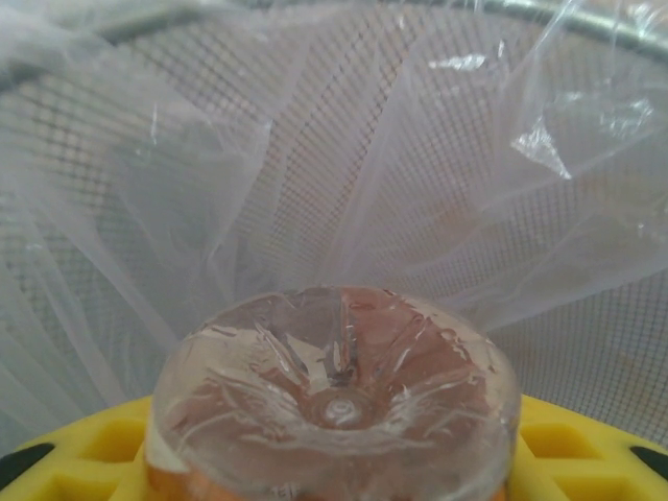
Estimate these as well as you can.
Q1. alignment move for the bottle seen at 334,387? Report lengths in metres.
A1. Move the gripper 0.001 m to the left and 0.020 m up.

